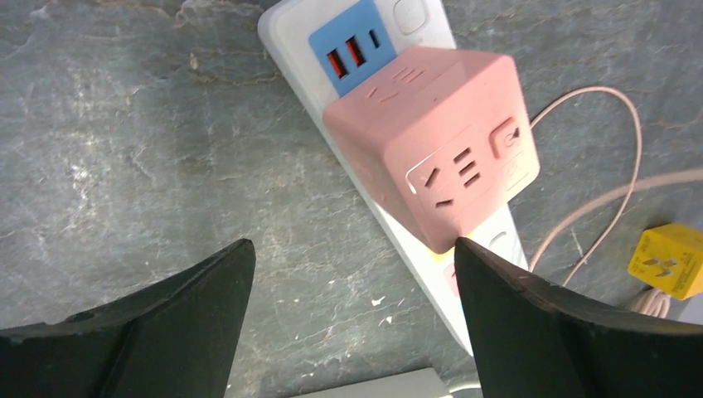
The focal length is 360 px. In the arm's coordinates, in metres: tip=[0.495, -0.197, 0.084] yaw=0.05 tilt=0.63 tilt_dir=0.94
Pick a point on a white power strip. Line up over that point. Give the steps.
White power strip: pixel (416, 24)
Going straight down, the gripper lands at: (302, 188)
Error right in the image ≈ 0.048 m
Error up in the image ≈ 0.086 m
Image right, in the arm's axes = (cos(yaw), sin(yaw)) = (cos(0.05), sin(0.05)) = (0.999, 0.050)
Image up, in the arm's axes = (-sin(yaw), cos(yaw)) = (-0.050, 0.999)
Move = error right * image right + error up * image up = 0.048 * (0.999, 0.050) + 0.086 * (-0.050, 0.999) = (0.044, 0.088) m
Goal = tip + move = (0.495, -0.197) + (0.044, 0.088) = (0.539, -0.109) m
Length of the move = sqrt(0.044^2 + 0.088^2) = 0.098 m
Lined up before moving (within 0.02 m)? 0.098 >= 0.02, so no
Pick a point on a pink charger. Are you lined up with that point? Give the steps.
Pink charger: pixel (428, 128)
Going straight down, the gripper lands at: (302, 188)
Error right in the image ≈ 0.018 m
Error up in the image ≈ 0.051 m
Image right, in the arm's axes = (cos(yaw), sin(yaw)) = (cos(0.05), sin(0.05)) = (0.999, 0.050)
Image up, in the arm's axes = (-sin(yaw), cos(yaw)) = (-0.050, 0.999)
Move = error right * image right + error up * image up = 0.018 * (0.999, 0.050) + 0.051 * (-0.050, 0.999) = (0.015, 0.052) m
Goal = tip + move = (0.495, -0.197) + (0.015, 0.052) = (0.510, -0.145) m
Length of the move = sqrt(0.015^2 + 0.052^2) = 0.054 m
Lined up (within 0.02 m)? 0.054 >= 0.02, so no
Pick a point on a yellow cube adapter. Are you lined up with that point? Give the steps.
Yellow cube adapter: pixel (667, 259)
Going straight down, the gripper lands at: (302, 188)
Error right in the image ≈ 0.394 m
Error up in the image ≈ -0.138 m
Image right, in the arm's axes = (cos(yaw), sin(yaw)) = (cos(0.05), sin(0.05)) = (0.999, 0.050)
Image up, in the arm's axes = (-sin(yaw), cos(yaw)) = (-0.050, 0.999)
Move = error right * image right + error up * image up = 0.394 * (0.999, 0.050) + (-0.138) * (-0.050, 0.999) = (0.401, -0.118) m
Goal = tip + move = (0.495, -0.197) + (0.401, -0.118) = (0.896, -0.315) m
Length of the move = sqrt(0.401^2 + (-0.118)^2) = 0.418 m
Lined up (within 0.02 m)? 0.418 >= 0.02, so no
